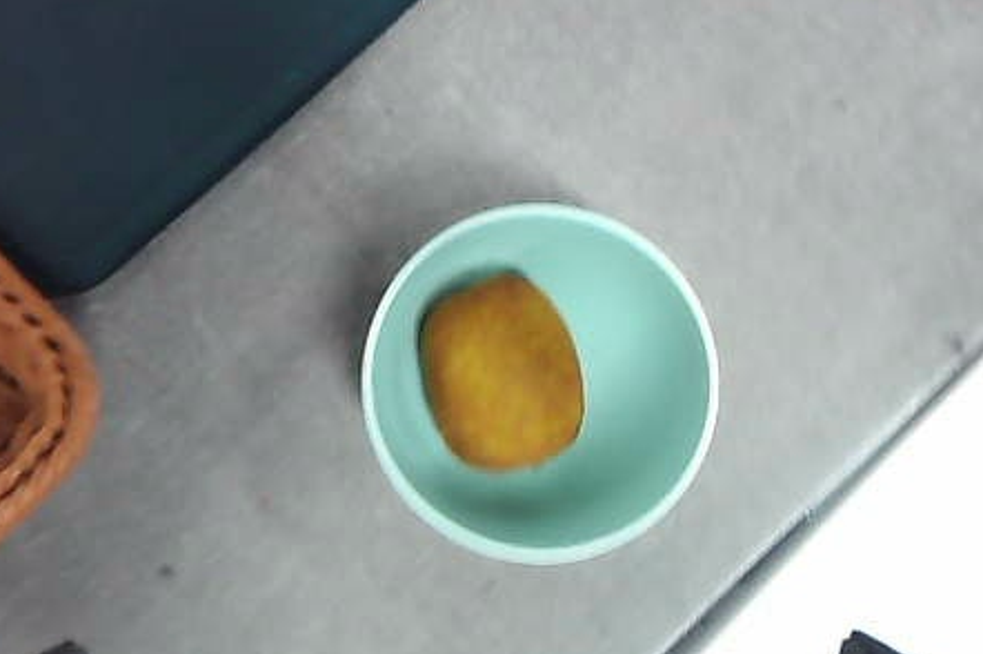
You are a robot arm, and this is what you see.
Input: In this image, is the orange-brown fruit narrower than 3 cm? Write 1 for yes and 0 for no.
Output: 0
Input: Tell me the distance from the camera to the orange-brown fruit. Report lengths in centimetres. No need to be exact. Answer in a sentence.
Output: The estimated depth of the orange-brown fruit from the camera is 35 cm.
